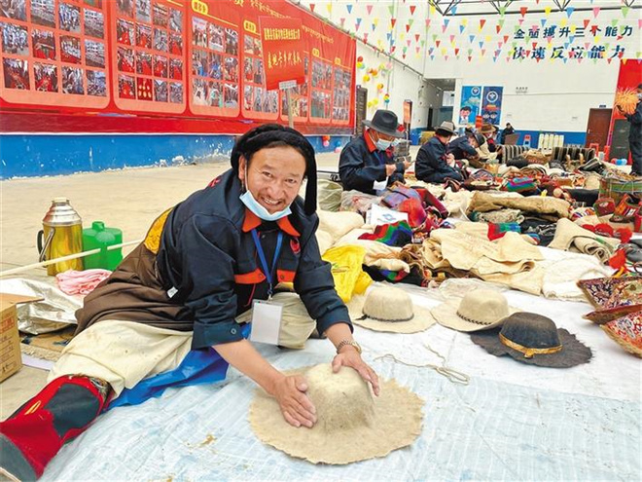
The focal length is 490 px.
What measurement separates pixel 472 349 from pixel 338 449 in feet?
3.28

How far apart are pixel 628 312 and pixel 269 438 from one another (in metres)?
1.74

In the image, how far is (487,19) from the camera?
804 inches

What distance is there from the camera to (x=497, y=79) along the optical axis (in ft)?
72.7

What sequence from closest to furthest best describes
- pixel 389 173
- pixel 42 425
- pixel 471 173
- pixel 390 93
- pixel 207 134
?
pixel 42 425
pixel 389 173
pixel 471 173
pixel 207 134
pixel 390 93

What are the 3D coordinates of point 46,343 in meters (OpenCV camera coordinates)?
(-1.19, 0.44, 2.14)

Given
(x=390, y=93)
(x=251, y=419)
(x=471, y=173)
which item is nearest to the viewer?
(x=251, y=419)

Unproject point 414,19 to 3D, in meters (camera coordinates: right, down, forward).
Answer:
(3.82, -8.98, 20.09)

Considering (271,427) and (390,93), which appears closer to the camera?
(271,427)

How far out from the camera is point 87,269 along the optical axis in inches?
109

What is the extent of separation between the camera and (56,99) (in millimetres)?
6488

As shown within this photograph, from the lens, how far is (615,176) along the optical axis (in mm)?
5102

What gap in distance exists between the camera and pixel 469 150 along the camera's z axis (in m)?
8.59

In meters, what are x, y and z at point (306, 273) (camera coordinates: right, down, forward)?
(-0.05, 0.12, 1.79)

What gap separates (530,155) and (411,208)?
772 centimetres

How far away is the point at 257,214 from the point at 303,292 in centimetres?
37

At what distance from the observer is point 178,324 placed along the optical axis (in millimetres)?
1706

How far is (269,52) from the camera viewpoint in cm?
359

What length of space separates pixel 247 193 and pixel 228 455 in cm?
78

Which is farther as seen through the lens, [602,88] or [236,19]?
[602,88]

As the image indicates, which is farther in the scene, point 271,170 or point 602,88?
point 602,88

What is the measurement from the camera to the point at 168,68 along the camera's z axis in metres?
8.35

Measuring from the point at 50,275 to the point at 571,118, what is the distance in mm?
23105
